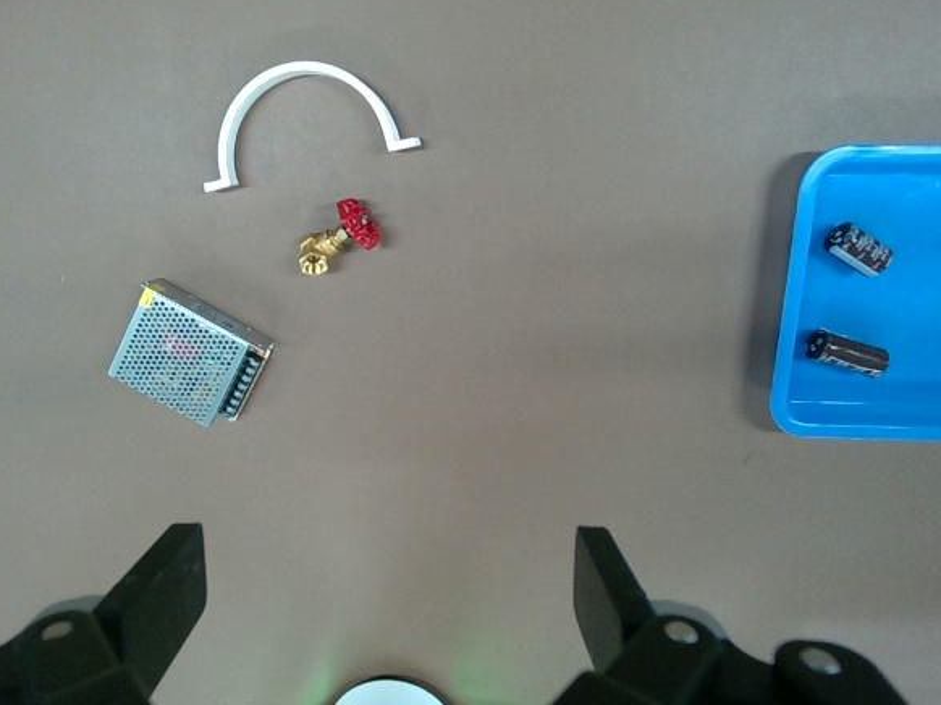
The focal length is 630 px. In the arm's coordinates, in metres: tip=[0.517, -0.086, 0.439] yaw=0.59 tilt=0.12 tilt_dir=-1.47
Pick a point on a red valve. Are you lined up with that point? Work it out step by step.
Red valve: pixel (356, 220)
Where the gripper would land: (443, 298)
Gap right in the picture ≈ -0.074 m
Gap up in the picture ≈ 0.077 m
Picture right, in the arm's axes = (cos(yaw), sin(yaw)) = (cos(0.59), sin(0.59)) = (0.831, 0.556)
Picture up, in the arm's axes = (-sin(yaw), cos(yaw)) = (-0.556, 0.831)
Move = gap right * picture right + gap up * picture up = -0.074 * (0.831, 0.556) + 0.077 * (-0.556, 0.831) = (-0.104, 0.023) m
New position = tip + move = (0.517, -0.086) + (-0.104, 0.023) = (0.413, -0.063) m
Length of the move = sqrt((-0.104)^2 + 0.023^2) = 0.107 m
Lined up (within 0.02 m)? 0.107 >= 0.02, so no
